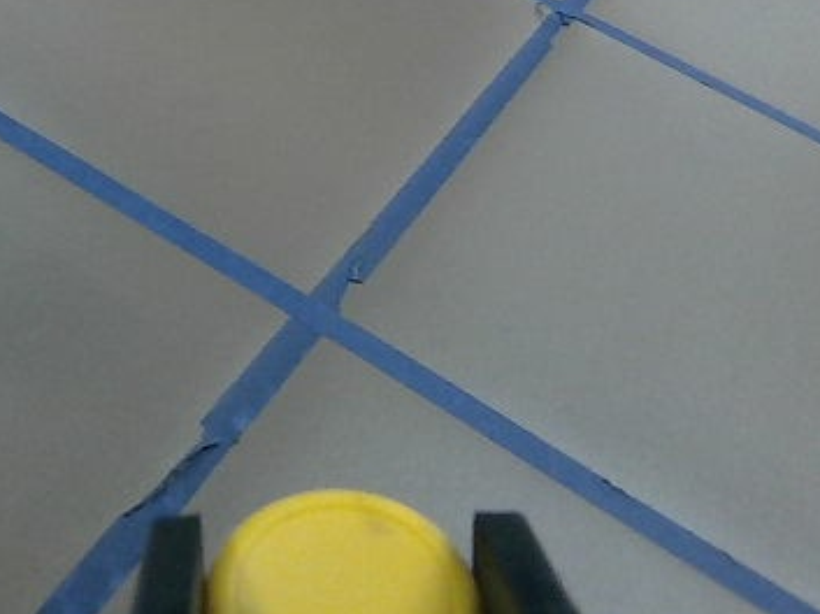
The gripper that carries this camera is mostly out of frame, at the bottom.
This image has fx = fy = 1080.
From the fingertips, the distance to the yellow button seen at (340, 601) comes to twenty-two millimetres.
